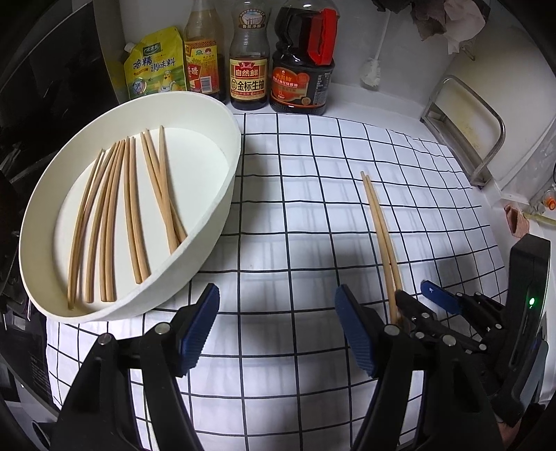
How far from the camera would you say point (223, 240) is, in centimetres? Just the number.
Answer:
20.6
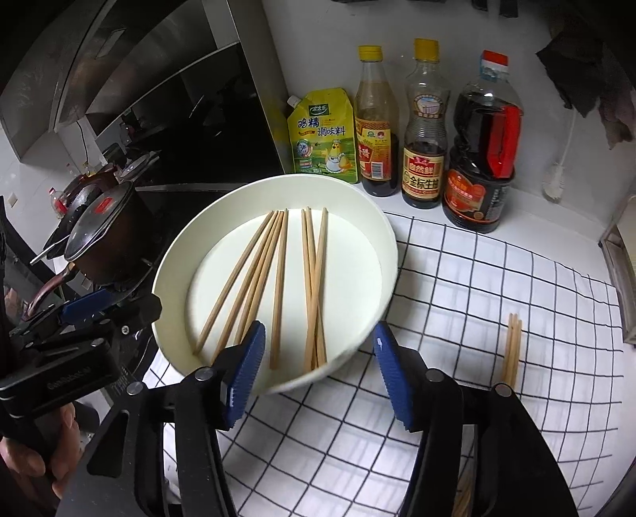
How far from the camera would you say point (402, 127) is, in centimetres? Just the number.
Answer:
29.7
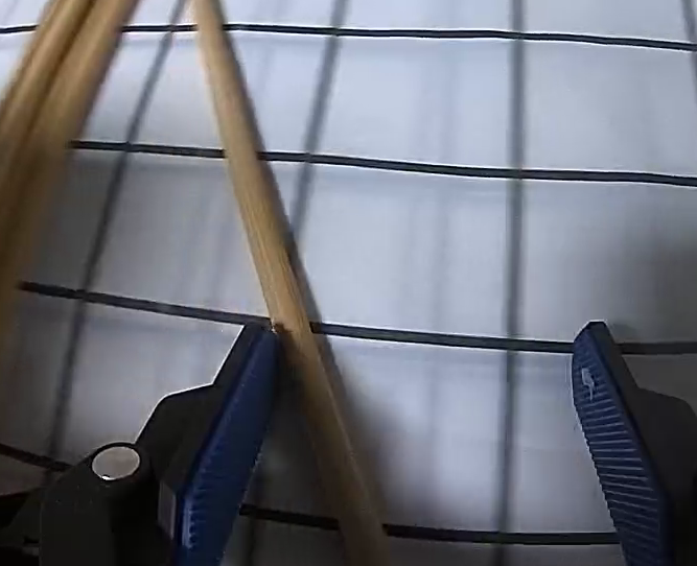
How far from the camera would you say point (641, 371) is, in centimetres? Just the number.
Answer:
11.8
